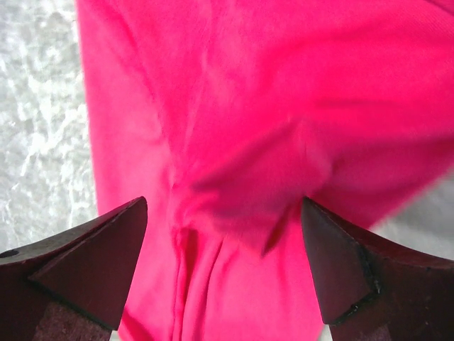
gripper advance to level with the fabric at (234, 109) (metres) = 0.032
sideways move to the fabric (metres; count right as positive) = 0.006
